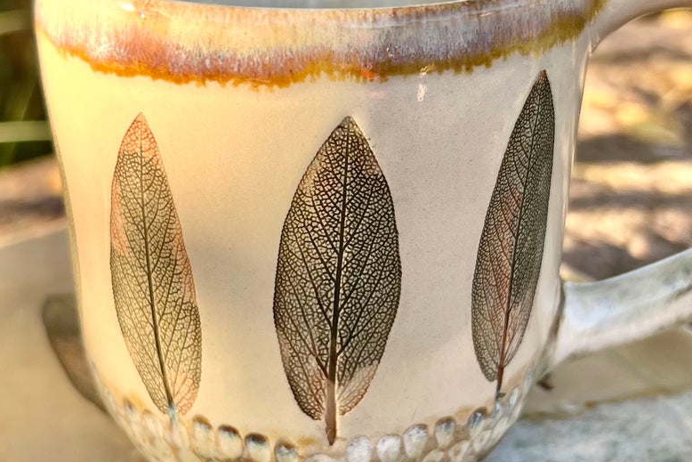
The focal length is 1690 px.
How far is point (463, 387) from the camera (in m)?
0.262
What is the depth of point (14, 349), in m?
0.312
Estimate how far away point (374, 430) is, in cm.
25.7
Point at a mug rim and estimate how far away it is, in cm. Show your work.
Location: (301, 28)
Edges: (34, 8), (599, 8)
Apparent span = 599 - 34 = 565 px
True span ≈ 8.0 cm
Depth = focal length × true span / apparent span = 1690 × 8.0 / 565 = 23.9 cm
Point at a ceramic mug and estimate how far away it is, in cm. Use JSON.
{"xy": [375, 177], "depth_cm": 24.2}
